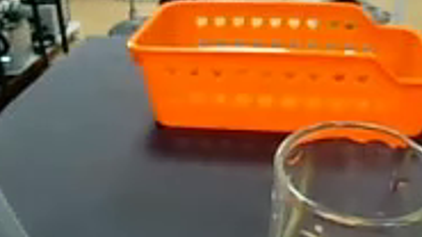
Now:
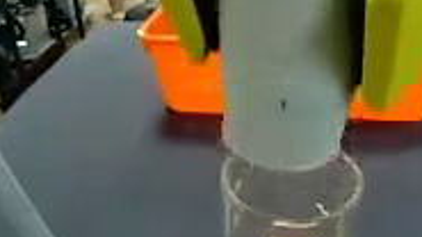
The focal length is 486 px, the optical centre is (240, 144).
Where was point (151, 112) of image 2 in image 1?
[140, 126]
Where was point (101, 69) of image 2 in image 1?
[89, 81]
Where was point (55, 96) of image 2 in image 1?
[41, 109]
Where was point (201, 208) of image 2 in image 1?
[193, 224]
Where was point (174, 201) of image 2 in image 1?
[165, 217]
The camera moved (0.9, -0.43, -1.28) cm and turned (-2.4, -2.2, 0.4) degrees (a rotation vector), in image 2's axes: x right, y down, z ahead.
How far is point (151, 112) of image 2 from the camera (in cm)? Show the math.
Same point in image 1: (140, 126)
Lens distortion: small
Corrected for the turn = (140, 126) rotated by (2.4, 2.2, -0.4) degrees = (159, 106)
Disparity in x = 159 - 151 = 8 px, too small to triangulate
Estimated depth ≈ 49.1 cm
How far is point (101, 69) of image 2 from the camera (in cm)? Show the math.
Same point in image 1: (89, 81)
Lens distortion: too large to triangulate
Estimated depth ≈ 58.3 cm
